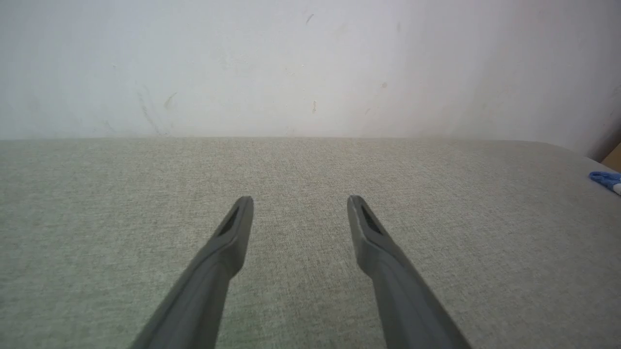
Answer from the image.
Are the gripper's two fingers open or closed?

The two fingers are open, with a gap between them.

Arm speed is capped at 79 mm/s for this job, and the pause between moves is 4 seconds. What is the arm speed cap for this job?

The arm speed is capped at 79 mm/s.

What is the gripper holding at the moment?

Nothing

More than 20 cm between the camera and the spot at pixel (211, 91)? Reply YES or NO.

YES

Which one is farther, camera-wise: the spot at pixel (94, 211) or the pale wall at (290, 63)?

the pale wall at (290, 63)

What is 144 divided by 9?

16

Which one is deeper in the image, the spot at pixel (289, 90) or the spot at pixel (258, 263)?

the spot at pixel (289, 90)

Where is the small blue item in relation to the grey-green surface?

The blue item is on the surface, at the right edge of the view.

